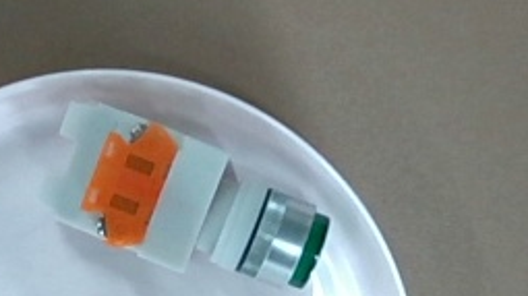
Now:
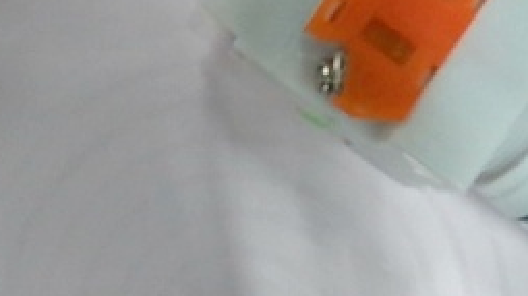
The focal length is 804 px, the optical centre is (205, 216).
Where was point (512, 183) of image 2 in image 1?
[217, 255]
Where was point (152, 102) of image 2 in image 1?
[34, 247]
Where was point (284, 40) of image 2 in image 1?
[78, 211]
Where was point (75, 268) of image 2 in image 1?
out of view
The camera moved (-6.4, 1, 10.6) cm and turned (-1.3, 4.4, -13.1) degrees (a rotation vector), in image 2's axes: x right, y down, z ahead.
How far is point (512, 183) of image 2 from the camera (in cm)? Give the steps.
Match in image 1: (217, 255)
Lens distortion: small
With the camera's turn undone = (217, 255) rotated by (1.3, -4.4, 13.1) degrees = (149, 232)
Parallax in x = 149 − 512 = -363 px
Pixels from centre = 149 − 205 = -56 px
Depth = (focal length × move right − pixels from centre × move ahead) / parallax = (804 × (-6.4) − (-56) × 10.6) / (-363) = (-5145.6 − (-593.6)) / (-363) = -4552 / (-363) = 12.5 cm
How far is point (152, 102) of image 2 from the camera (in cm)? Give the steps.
Match in image 1: (34, 247)
Lens distortion: small
With the camera's turn undone = (34, 247) rotated by (1.3, -4.4, 13.1) degrees = (-32, 182)
Parallax in x = -32 − 152 = -184 px
Pixels from centre = -32 − 205 = -237 px
Depth = (focal length × move right − pixels from centre × move ahead) / parallax = (804 × (-6.4) − (-237) × 10.6) / (-184) = (-5145.6 − (-2512.2)) / (-184) = -2633.4 / (-184) = 14.3 cm
